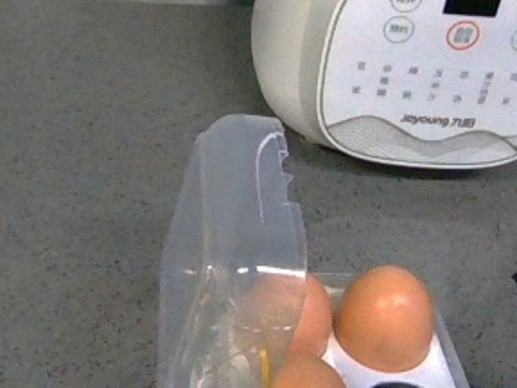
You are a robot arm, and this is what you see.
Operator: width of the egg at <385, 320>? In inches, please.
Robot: About 1.6 in.
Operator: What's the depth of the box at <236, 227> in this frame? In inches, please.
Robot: About 9.0 in.
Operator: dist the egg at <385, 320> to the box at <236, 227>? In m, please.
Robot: About 0.123 m.
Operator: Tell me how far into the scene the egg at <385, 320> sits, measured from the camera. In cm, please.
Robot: About 31.1 cm.
